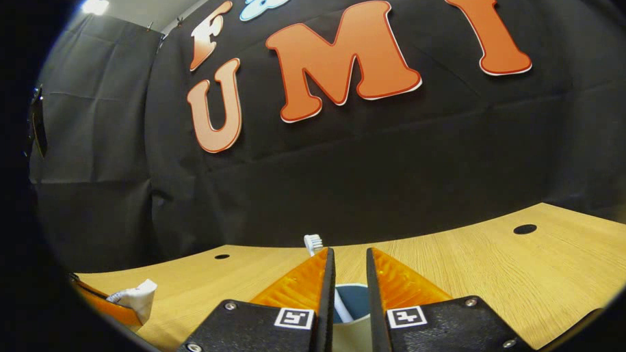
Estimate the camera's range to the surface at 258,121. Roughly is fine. Estimated at 60 centimetres.
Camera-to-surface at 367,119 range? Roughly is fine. 47 centimetres from the camera.
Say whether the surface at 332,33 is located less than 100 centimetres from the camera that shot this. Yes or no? Yes.
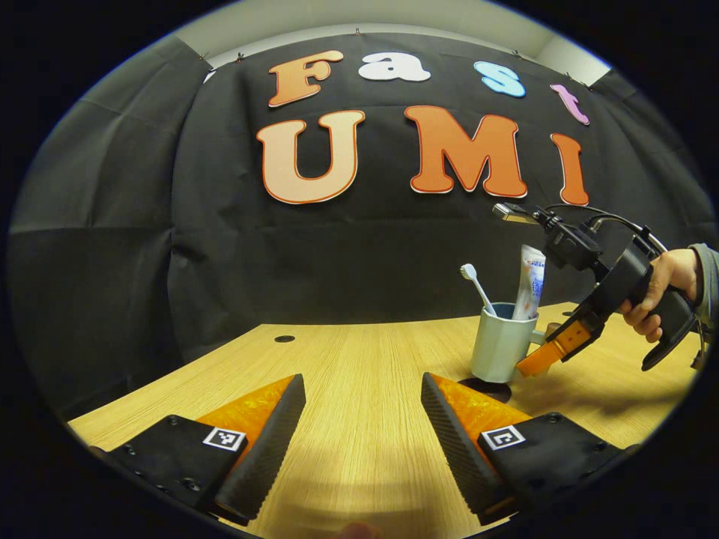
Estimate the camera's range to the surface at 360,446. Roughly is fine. Estimated at 20 centimetres.
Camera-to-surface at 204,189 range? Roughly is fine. 56 centimetres from the camera.
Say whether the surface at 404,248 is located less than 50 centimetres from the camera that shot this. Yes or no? No.
